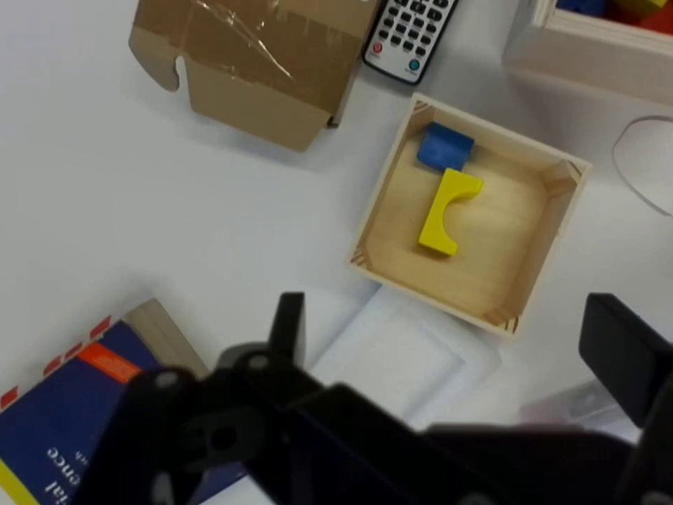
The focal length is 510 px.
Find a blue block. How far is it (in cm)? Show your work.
Location: (445, 146)
Opposite edges: (422, 140), (466, 159)
Size in pixels = √((466 − 422)² + (159 − 140)²) = 48 px
Actual size ≈ 3.6 cm
Depth = focal length × actual size ÷ size in pixels = 510 × 3.6 ÷ 48 = 38.2 cm
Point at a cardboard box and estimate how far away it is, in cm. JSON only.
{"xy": [268, 51], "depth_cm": 37.0}
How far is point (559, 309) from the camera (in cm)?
42.9
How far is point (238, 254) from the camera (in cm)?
46.9
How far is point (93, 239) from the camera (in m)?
0.493
